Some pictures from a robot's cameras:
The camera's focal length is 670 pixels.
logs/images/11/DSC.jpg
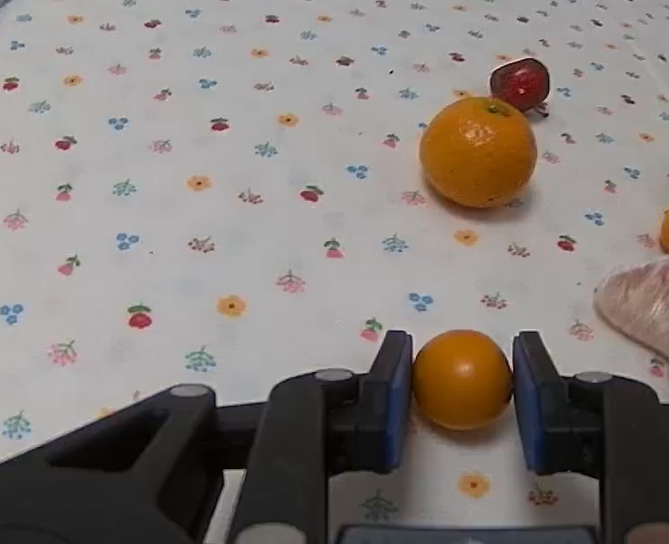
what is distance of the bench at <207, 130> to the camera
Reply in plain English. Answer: Approximately 23.5 cm.
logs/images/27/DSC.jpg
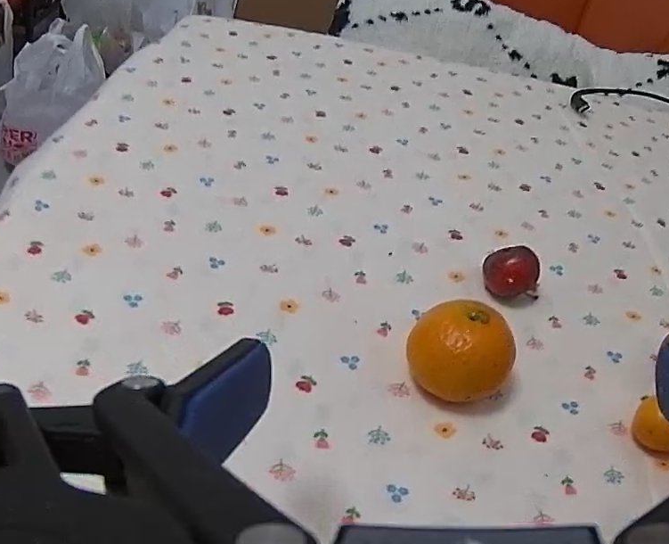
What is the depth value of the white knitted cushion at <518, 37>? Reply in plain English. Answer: Around 76.5 cm.
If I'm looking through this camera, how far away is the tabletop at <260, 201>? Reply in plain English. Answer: Approximately 32.3 cm.
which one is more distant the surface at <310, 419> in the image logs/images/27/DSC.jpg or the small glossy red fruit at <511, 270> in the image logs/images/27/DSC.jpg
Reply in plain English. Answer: The small glossy red fruit at <511, 270> in the image logs/images/27/DSC.jpg is deeper.
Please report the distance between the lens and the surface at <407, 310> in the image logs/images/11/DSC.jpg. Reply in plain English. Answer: Looks like 19.4 cm.
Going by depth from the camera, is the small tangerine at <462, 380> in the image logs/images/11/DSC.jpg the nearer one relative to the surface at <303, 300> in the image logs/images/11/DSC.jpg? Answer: yes
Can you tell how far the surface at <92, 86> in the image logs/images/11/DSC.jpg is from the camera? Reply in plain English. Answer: The depth is 24.3 cm.
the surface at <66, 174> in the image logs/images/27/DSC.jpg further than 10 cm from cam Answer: yes
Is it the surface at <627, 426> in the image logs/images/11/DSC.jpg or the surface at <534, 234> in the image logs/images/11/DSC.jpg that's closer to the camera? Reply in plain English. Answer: It's the surface at <627, 426> in the image logs/images/11/DSC.jpg.
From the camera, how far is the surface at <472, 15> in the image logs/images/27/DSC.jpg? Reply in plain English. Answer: I'd say 76.5 cm.
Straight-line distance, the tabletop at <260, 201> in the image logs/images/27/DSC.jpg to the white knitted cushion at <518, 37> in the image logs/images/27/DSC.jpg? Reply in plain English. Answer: About 57.4 cm.
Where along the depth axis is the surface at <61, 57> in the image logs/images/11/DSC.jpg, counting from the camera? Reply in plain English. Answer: Looks like 25.3 cm.
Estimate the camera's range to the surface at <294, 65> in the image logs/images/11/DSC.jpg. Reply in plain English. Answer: The depth is 27.2 cm.
